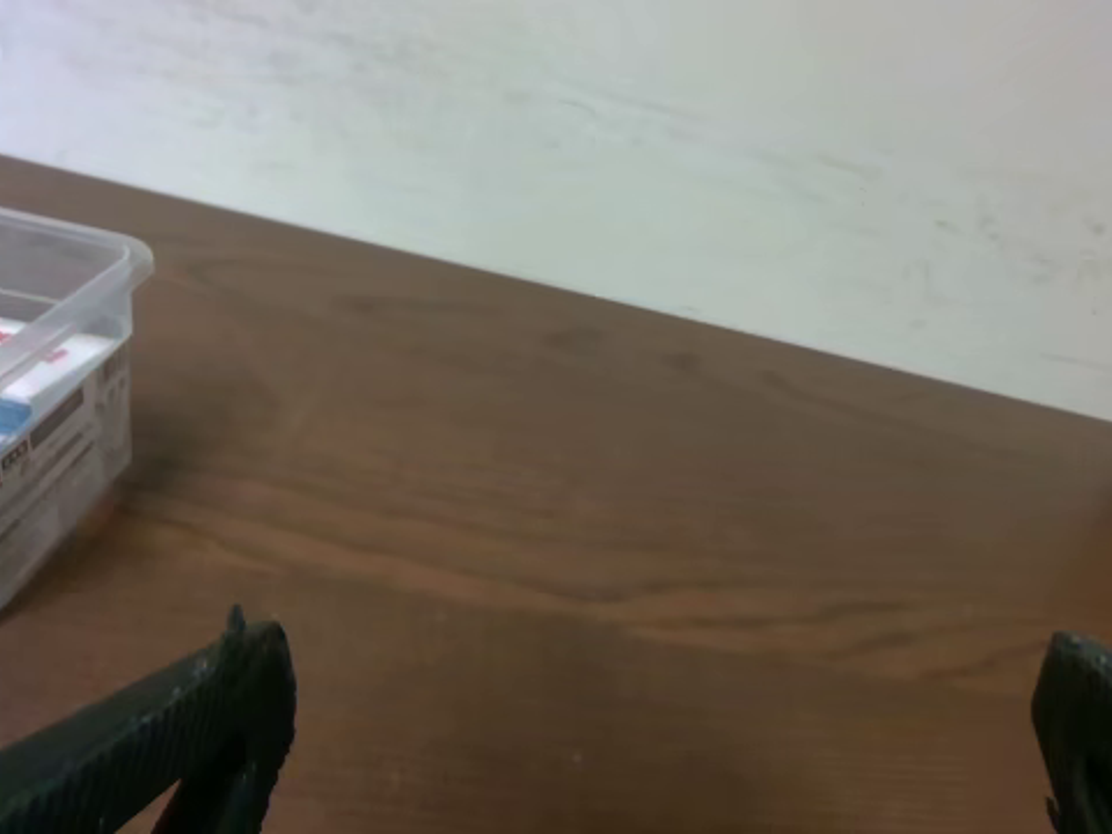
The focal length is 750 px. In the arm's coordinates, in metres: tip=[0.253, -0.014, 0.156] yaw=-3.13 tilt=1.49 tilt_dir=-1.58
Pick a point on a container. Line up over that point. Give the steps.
Container: at (33, 276)
Where the gripper would land: below the picture
Offset right in the picture ≈ -0.247 m
Offset up in the picture ≈ 0.226 m
Picture right, in the arm's axes = (cos(yaw), sin(yaw)) = (cos(-3.13), sin(-3.13)) = (-1.000, -0.012)
Picture up, in the arm's axes = (-sin(yaw), cos(yaw)) = (0.012, -1.000)
Move = offset right × picture right + offset up × picture up = -0.247 × (-1.000, -0.012) + 0.226 × (0.012, -1.000) = (0.250, -0.223) m
Goal = tip + move = (0.253, -0.014) + (0.250, -0.223) = (0.503, -0.237) m
Distance to move = √(0.250² + (-0.223)²) = 0.335 m
Lined up to begin with (within 0.02 m)? 0.335 ≥ 0.02, so no
